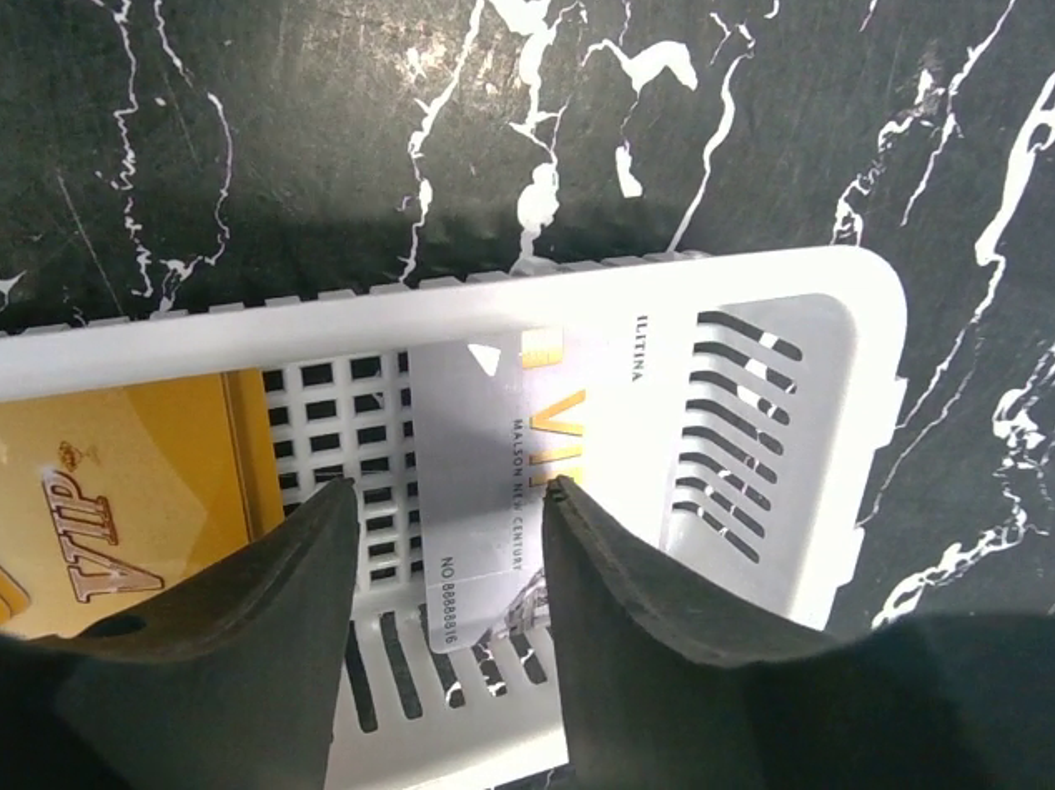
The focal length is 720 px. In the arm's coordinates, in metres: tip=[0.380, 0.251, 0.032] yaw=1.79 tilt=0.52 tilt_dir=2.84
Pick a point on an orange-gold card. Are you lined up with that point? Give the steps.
Orange-gold card: at (85, 481)
Spot straight below the gripper: (448, 490)
Gap right in the image ~ -0.066 m
Gap up in the image ~ 0.014 m
Image right, in the arm's axes = (cos(yaw), sin(yaw)) = (cos(1.79), sin(1.79)) = (-0.217, 0.976)
Image up, in the arm's axes = (-sin(yaw), cos(yaw)) = (-0.976, -0.217)
Move = gap right * image right + gap up * image up = -0.066 * (-0.217, 0.976) + 0.014 * (-0.976, -0.217) = (0.001, -0.067) m
Target = tip + move = (0.380, 0.251) + (0.001, -0.067) = (0.381, 0.184) m
Length of the move = sqrt(0.001**2 + (-0.067)**2) = 0.067 m
Lined up (within 0.02 m)? 0.067 >= 0.02, so no
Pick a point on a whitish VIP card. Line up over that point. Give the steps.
Whitish VIP card: at (541, 403)
Spot straight below the gripper: (448, 490)
Gap right in the image ~ 0.019 m
Gap up in the image ~ 0.018 m
Image right, in the arm's axes = (cos(yaw), sin(yaw)) = (cos(1.79), sin(1.79)) = (-0.217, 0.976)
Image up, in the arm's axes = (-sin(yaw), cos(yaw)) = (-0.976, -0.217)
Move = gap right * image right + gap up * image up = 0.019 * (-0.217, 0.976) + 0.018 * (-0.976, -0.217) = (-0.022, 0.015) m
Target = tip + move = (0.380, 0.251) + (-0.022, 0.015) = (0.358, 0.266) m
Length of the move = sqrt((-0.022)**2 + 0.015**2) = 0.027 m
Lined up to begin with (within 0.02 m)? 0.027 >= 0.02, so no
